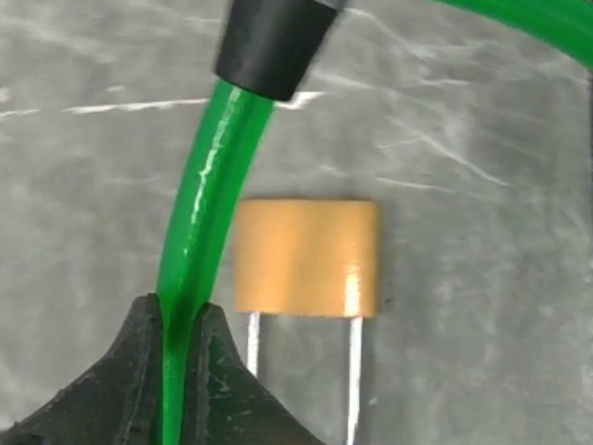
whats closer to the camera pixel (229, 363) or pixel (189, 76)
Answer:
Pretty sure it's pixel (229, 363).
Tell me the distance from the viewpoint to pixel (284, 24). (Unit: cm)
Answer:
Close to 11.3 cm.
What's the range from the camera to pixel (373, 320) in cm?
Answer:
Roughly 28.1 cm from the viewpoint.
Length of the straight line joining pixel (189, 76) and pixel (484, 300) in cm?
Answer:
Straight line: 15.3 cm.
How far from pixel (373, 320) is pixel (247, 184) in cm?
Answer:
approx 7.6 cm
